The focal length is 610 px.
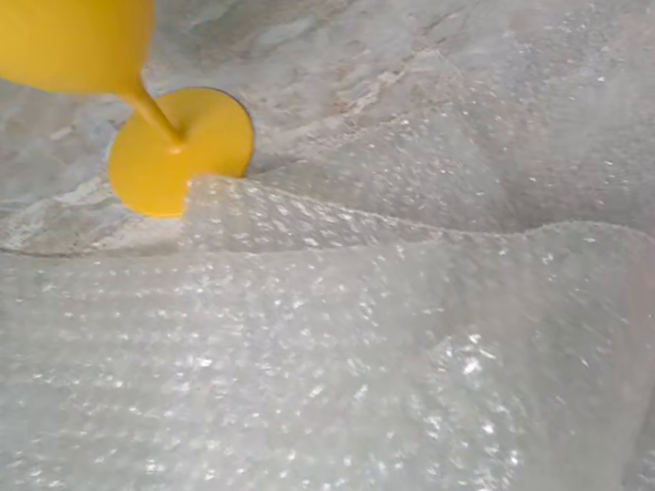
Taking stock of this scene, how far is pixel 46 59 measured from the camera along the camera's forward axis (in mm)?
241

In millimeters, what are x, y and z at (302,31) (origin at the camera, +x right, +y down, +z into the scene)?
(-10, -119, 376)

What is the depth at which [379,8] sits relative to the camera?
372mm

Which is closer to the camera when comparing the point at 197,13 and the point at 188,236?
the point at 188,236

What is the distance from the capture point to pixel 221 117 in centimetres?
35.8

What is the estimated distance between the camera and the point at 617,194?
291 mm

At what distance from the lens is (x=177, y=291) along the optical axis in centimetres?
31.9

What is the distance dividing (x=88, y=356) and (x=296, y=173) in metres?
0.12

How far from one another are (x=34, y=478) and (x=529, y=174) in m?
0.26

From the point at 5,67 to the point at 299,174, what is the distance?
5.17 inches

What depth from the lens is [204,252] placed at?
1.065 ft

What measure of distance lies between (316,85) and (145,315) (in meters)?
0.14

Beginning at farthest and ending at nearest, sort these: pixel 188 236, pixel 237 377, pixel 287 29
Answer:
pixel 287 29
pixel 188 236
pixel 237 377

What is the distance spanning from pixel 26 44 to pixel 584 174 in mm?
241

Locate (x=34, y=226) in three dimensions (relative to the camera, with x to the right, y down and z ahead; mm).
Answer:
(-139, -9, 352)

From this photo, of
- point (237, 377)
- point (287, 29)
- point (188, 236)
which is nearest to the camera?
point (237, 377)

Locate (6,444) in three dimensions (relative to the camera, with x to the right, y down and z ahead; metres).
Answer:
(-0.130, 0.079, 0.306)

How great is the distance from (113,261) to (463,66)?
205mm

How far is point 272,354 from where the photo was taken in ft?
0.97

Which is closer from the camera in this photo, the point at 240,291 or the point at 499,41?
the point at 240,291

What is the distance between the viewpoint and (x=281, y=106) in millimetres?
356

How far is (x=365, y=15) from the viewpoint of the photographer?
0.37 m
